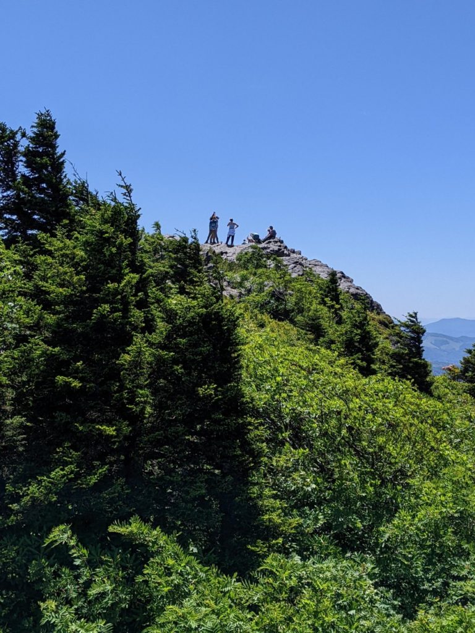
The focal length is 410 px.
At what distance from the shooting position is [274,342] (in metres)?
17.5

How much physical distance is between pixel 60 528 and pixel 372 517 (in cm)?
644

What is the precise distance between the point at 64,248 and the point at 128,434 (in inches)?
223

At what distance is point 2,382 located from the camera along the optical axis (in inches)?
307

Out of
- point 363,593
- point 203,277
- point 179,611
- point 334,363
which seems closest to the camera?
point 179,611

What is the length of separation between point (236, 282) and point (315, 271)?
16.5 meters

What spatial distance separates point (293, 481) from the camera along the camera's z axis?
9.62 metres

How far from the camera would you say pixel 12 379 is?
8.64m

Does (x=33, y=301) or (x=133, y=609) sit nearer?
(x=133, y=609)

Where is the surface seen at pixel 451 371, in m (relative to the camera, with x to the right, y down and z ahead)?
(21.26, 5.49, 40.56)

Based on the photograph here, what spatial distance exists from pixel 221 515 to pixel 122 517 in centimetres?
196

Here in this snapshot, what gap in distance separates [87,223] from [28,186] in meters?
10.2

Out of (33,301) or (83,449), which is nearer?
(83,449)

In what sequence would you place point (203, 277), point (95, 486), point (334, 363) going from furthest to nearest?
point (334, 363), point (203, 277), point (95, 486)

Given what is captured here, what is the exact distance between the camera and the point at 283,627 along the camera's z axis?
5.76 metres

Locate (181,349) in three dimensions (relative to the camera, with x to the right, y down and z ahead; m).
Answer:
(-1.24, 0.73, 9.02)

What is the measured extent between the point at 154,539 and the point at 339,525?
4191 mm

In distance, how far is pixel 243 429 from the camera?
9.38 metres

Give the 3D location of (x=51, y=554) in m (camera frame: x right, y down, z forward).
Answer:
(-3.36, 4.29, 7.36)

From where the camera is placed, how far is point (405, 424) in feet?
37.8

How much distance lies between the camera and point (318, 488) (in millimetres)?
9594

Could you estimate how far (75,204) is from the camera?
1841 cm

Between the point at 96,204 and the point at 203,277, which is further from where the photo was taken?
the point at 96,204
